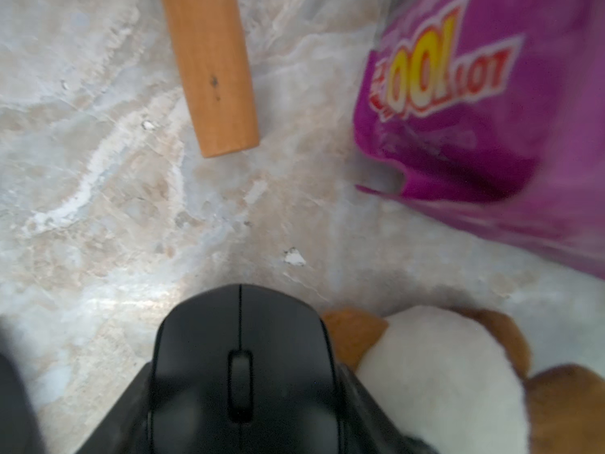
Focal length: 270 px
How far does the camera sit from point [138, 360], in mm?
The depth is 112 mm.

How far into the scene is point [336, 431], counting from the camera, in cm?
6.8 cm or so.

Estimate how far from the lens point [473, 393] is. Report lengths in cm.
About 9.4 cm.

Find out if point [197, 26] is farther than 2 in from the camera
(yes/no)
Yes

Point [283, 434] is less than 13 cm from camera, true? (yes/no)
Yes

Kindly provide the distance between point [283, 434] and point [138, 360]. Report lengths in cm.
I get 8.1 cm.

